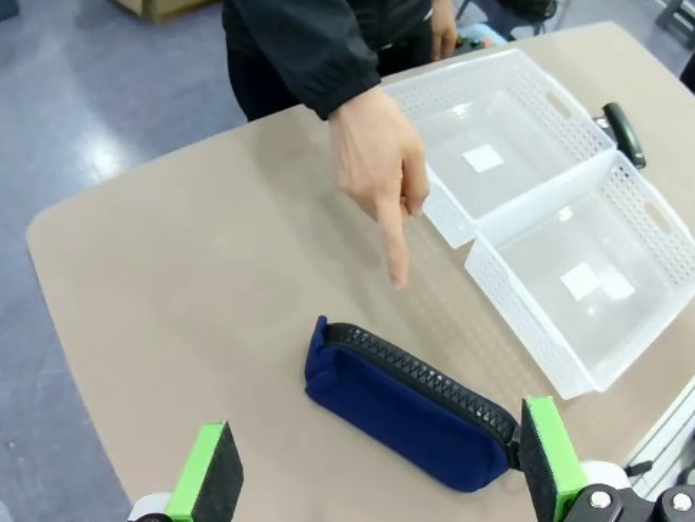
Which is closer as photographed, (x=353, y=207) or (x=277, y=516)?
(x=277, y=516)

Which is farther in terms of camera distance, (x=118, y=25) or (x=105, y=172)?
(x=118, y=25)

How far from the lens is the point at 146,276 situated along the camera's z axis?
1.733ft

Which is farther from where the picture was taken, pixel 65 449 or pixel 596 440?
pixel 65 449

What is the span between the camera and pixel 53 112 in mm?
1785

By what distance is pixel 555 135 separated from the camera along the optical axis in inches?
28.20

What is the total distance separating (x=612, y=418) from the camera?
526 millimetres

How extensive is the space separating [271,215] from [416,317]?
19.9cm

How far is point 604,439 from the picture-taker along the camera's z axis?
0.51 m

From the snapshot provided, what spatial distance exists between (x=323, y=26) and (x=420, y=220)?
266mm

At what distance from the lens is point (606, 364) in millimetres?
527

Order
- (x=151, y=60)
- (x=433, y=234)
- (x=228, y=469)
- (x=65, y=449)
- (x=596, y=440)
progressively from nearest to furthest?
(x=228, y=469), (x=596, y=440), (x=433, y=234), (x=65, y=449), (x=151, y=60)

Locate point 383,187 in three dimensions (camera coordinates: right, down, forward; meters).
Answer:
(0.031, -0.064, 0.447)

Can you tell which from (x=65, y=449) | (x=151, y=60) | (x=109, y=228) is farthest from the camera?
(x=151, y=60)

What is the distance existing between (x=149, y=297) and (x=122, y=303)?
3.0 centimetres

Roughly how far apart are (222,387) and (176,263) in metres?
0.15

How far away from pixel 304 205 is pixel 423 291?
6.65 inches

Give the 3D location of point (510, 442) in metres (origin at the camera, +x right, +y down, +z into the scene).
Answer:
(0.140, 0.153, 0.411)

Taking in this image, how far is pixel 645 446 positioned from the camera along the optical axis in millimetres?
652

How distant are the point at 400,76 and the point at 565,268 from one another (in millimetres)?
369

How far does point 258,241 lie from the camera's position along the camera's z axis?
56.9cm

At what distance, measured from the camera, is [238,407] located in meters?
0.48

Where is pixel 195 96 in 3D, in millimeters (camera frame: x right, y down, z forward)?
(-583, -640, 1895)
